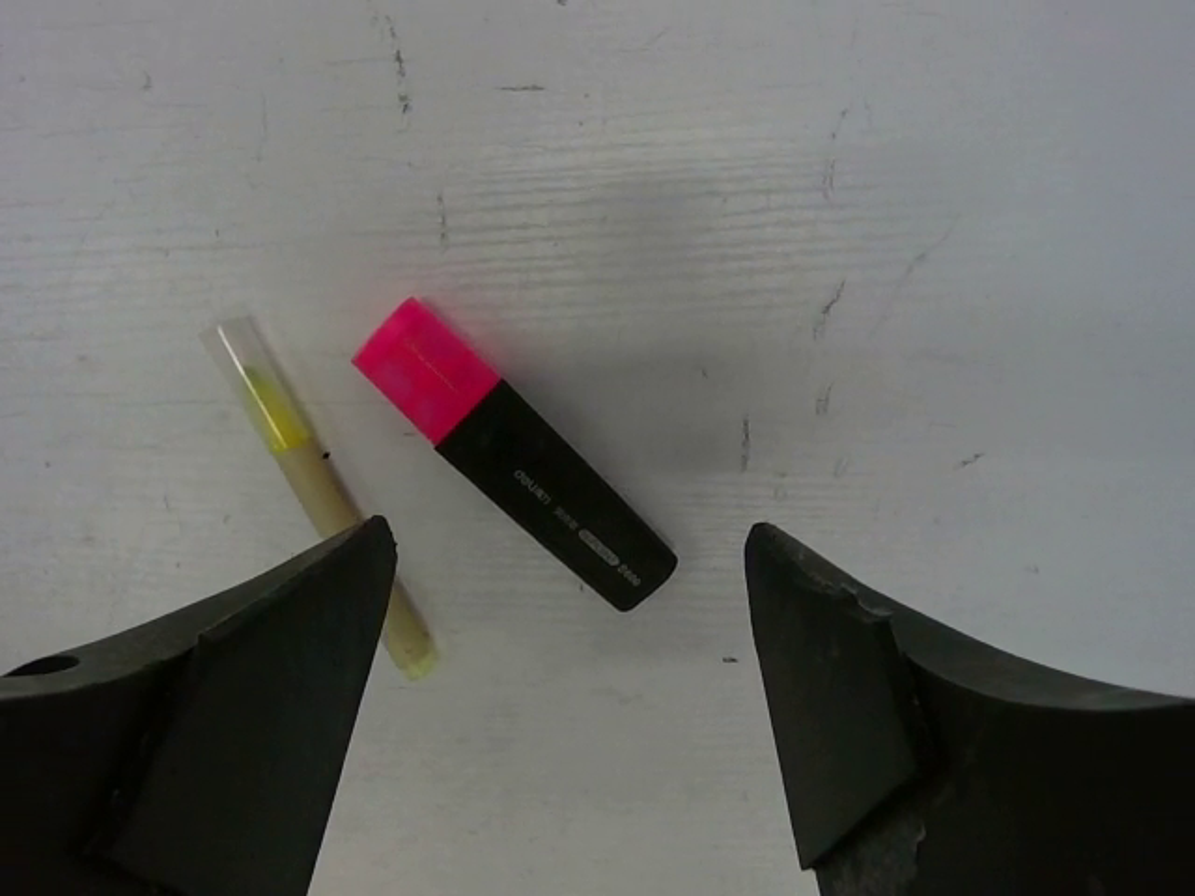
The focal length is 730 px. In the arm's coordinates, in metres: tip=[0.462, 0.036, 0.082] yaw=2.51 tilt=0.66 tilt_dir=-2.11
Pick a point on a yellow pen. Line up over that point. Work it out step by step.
Yellow pen: pixel (318, 490)
Spot straight below the gripper: (590, 473)
Error right in the image ≈ -0.081 m
Error up in the image ≈ -0.008 m
Image right, in the arm's axes = (cos(yaw), sin(yaw)) = (cos(2.51), sin(2.51)) = (-0.807, 0.590)
Image up, in the arm's axes = (-sin(yaw), cos(yaw)) = (-0.590, -0.807)
Move = error right × image right + error up × image up = -0.081 × (-0.807, 0.590) + (-0.008) × (-0.590, -0.807) = (0.070, -0.041) m
New position = tip + move = (0.462, 0.036) + (0.070, -0.041) = (0.532, -0.005) m
Distance to move = √(0.070² + (-0.041)²) = 0.081 m
Lined up before moving (within 0.02 m)? 0.081 ≥ 0.02, so no
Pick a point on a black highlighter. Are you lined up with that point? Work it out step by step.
Black highlighter: pixel (561, 508)
Spot straight below the gripper: (590, 473)
Error right in the image ≈ -0.008 m
Error up in the image ≈ -0.010 m
Image right, in the arm's axes = (cos(yaw), sin(yaw)) = (cos(2.51), sin(2.51)) = (-0.807, 0.590)
Image up, in the arm's axes = (-sin(yaw), cos(yaw)) = (-0.590, -0.807)
Move = error right × image right + error up × image up = -0.008 × (-0.807, 0.590) + (-0.010) × (-0.590, -0.807) = (0.012, 0.003) m
New position = tip + move = (0.462, 0.036) + (0.012, 0.003) = (0.474, 0.039) m
Distance to move = √(0.012² + 0.003²) = 0.012 m
Lined up (within 0.02 m)? 0.012 < 0.02, so yes
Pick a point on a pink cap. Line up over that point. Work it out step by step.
Pink cap: pixel (426, 368)
Spot straight below the gripper: (590, 473)
Error right in the image ≈ -0.043 m
Error up in the image ≈ 0.030 m
Image right, in the arm's axes = (cos(yaw), sin(yaw)) = (cos(2.51), sin(2.51)) = (-0.807, 0.590)
Image up, in the arm's axes = (-sin(yaw), cos(yaw)) = (-0.590, -0.807)
Move = error right × image right + error up × image up = -0.043 × (-0.807, 0.590) + 0.030 × (-0.590, -0.807) = (0.017, -0.050) m
New position = tip + move = (0.462, 0.036) + (0.017, -0.050) = (0.479, -0.014) m
Distance to move = √(0.017² + (-0.050)²) = 0.053 m
Lined up before moving (within 0.02 m)? 0.053 ≥ 0.02, so no
